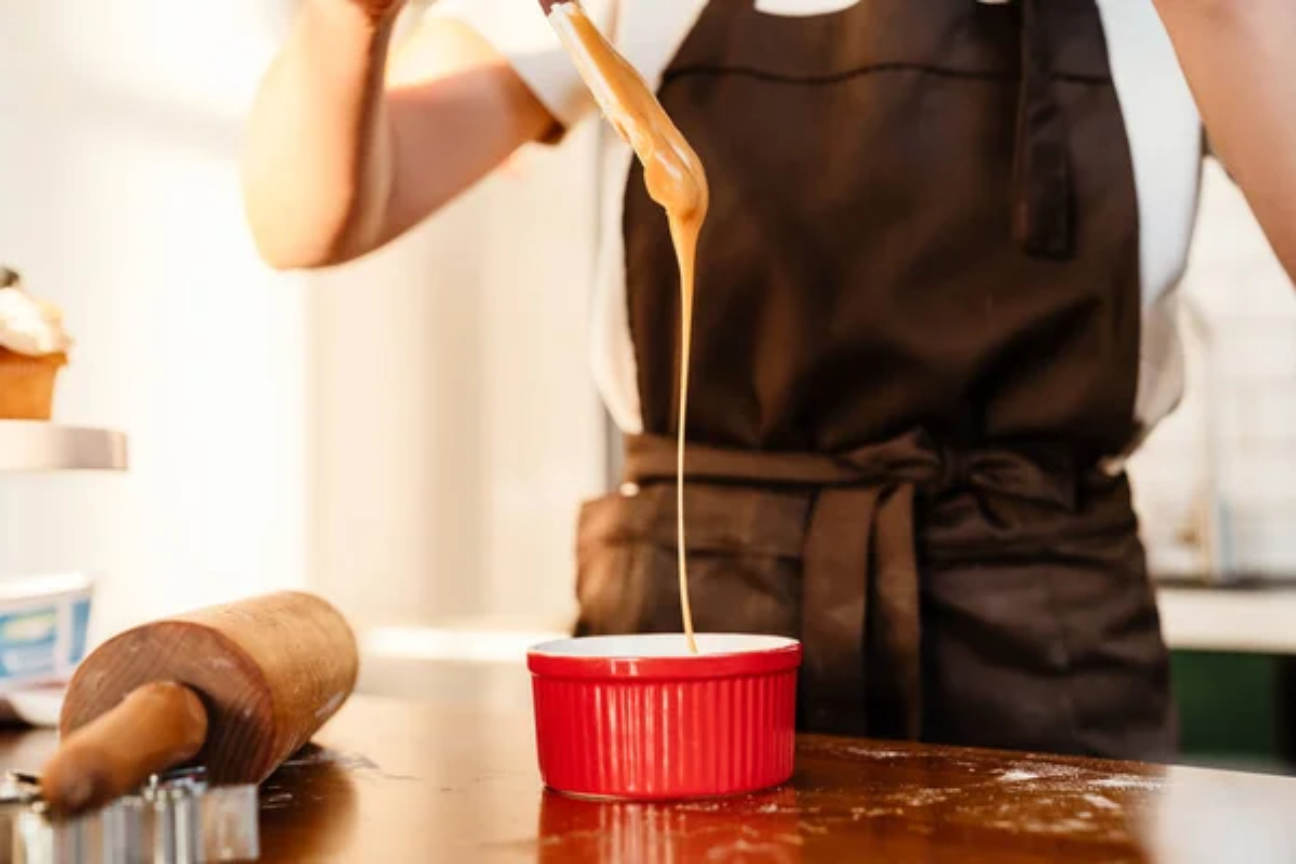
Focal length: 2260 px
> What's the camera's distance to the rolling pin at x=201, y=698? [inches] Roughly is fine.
It's about 36in away.
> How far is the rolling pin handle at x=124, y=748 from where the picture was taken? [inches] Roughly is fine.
Estimated at 32in.
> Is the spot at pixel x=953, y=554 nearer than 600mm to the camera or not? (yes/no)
no
